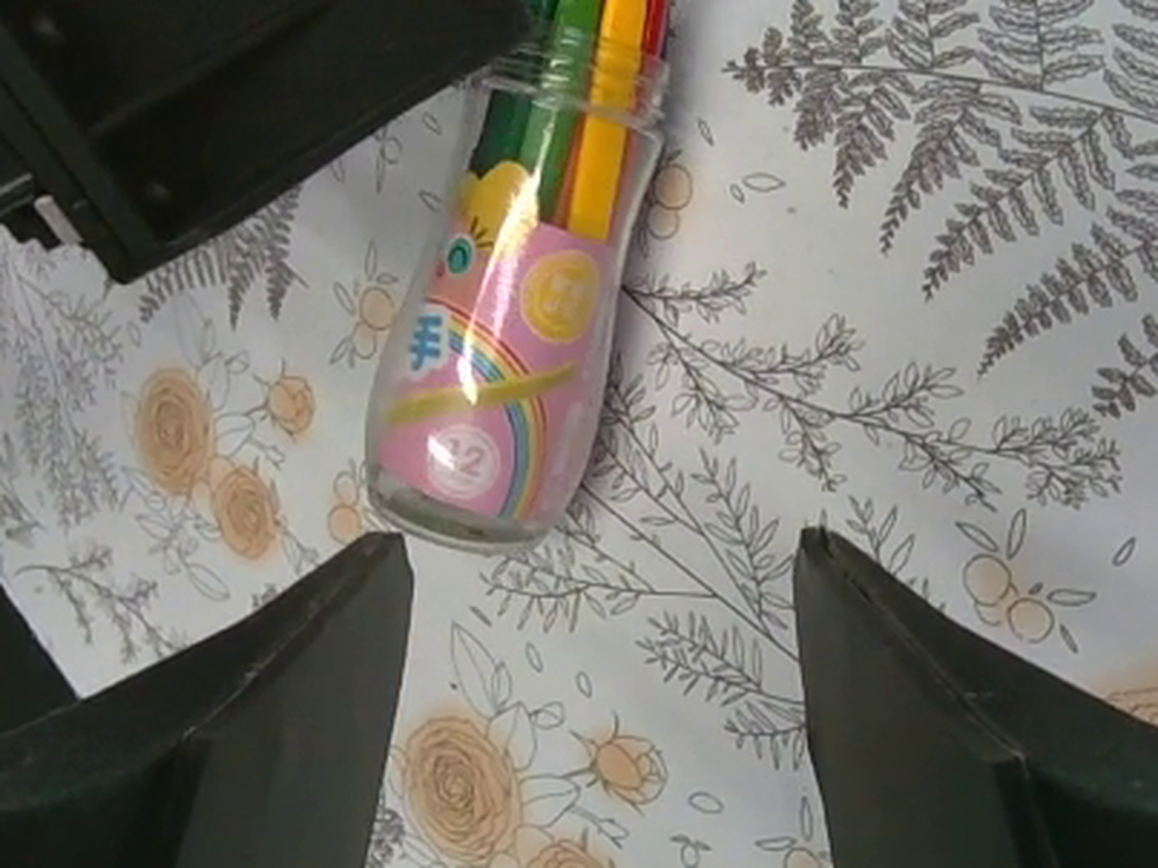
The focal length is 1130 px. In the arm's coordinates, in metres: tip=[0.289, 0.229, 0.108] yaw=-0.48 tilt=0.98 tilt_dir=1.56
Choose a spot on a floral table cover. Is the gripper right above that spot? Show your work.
Floral table cover: at (1084, 242)
Where the gripper would land: (868, 494)
Gap right in the picture ≈ 0.040 m
Gap up in the picture ≈ 0.048 m
Picture right, in the arm's axes = (cos(yaw), sin(yaw)) = (cos(-0.48), sin(-0.48)) = (0.887, -0.462)
Picture up, in the arm's axes = (-sin(yaw), cos(yaw)) = (0.462, 0.887)
Move = gap right × picture right + gap up × picture up = 0.040 × (0.887, -0.462) + 0.048 × (0.462, 0.887) = (0.058, 0.024) m
New position = tip + move = (0.289, 0.229) + (0.058, 0.024) = (0.347, 0.253) m
Length of the move = √(0.058² + 0.024²) = 0.063 m
Lined up (within 0.02 m)? 0.063 ≥ 0.02, so no
